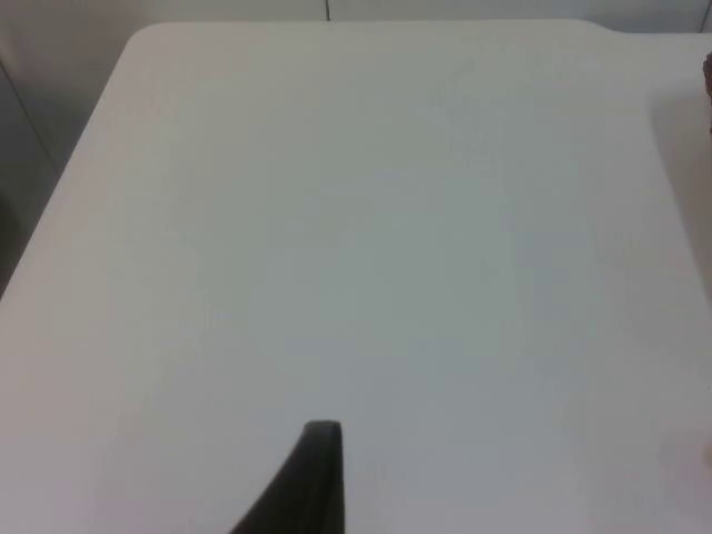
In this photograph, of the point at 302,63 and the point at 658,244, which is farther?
the point at 302,63

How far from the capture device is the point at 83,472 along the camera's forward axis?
436 mm

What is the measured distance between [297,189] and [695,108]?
0.381 m

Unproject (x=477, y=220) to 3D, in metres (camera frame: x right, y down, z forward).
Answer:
(0.097, -0.049, 0.564)

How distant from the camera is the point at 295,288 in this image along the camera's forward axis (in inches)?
20.66

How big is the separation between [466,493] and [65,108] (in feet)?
2.314

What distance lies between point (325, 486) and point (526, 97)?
0.603 metres

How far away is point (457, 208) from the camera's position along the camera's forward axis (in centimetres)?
57.3

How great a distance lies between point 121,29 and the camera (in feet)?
2.545

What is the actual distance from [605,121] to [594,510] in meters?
0.374

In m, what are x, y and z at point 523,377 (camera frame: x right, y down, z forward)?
(0.112, 0.067, 0.469)

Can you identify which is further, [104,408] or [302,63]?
[302,63]

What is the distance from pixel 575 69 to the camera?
69.0cm

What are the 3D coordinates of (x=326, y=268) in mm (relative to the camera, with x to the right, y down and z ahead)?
(-26, -9, 537)

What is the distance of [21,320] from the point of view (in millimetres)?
513

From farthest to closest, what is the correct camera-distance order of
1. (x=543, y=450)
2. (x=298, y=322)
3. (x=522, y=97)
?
1. (x=522, y=97)
2. (x=298, y=322)
3. (x=543, y=450)

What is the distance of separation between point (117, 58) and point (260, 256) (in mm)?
406

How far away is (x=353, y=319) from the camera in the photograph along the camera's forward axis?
505 millimetres

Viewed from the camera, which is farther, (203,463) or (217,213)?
(217,213)

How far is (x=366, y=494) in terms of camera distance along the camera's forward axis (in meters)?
0.420

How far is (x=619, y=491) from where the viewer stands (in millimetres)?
417

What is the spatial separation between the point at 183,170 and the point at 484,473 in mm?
372

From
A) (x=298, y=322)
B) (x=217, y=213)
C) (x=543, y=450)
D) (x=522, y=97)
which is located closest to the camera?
(x=543, y=450)
